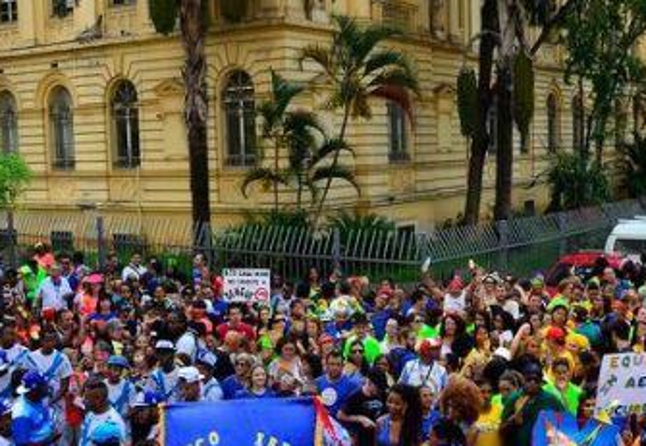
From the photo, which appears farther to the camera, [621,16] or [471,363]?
[621,16]

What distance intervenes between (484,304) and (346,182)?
13.3 meters

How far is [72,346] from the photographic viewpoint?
39.2 ft

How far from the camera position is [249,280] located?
14.6 meters

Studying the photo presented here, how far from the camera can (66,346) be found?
11.9m

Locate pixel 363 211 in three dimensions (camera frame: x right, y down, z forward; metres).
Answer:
(0.99, -0.28, 27.05)

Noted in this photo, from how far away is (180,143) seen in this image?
27.7 metres

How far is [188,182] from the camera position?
27592mm

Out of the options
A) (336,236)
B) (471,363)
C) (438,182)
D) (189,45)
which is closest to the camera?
(471,363)

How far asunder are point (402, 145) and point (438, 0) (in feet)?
16.2

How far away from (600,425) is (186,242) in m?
18.6

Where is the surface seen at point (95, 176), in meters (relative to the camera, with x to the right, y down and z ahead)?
(-6.05, -1.23, 29.75)

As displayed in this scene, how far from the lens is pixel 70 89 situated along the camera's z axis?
29928mm

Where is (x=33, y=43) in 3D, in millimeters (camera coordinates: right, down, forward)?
(-7827, -4850, 30437)

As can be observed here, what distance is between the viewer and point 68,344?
39.8 feet

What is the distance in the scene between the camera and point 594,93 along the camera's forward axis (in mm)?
33235

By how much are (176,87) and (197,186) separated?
18.8ft

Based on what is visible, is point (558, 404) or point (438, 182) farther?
point (438, 182)

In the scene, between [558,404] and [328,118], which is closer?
[558,404]

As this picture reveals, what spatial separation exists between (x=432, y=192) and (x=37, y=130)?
36.3 feet

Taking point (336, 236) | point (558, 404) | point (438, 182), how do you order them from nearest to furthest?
point (558, 404) < point (336, 236) < point (438, 182)

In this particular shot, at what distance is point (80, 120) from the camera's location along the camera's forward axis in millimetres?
29723

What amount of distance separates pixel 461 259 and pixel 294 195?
7.49m
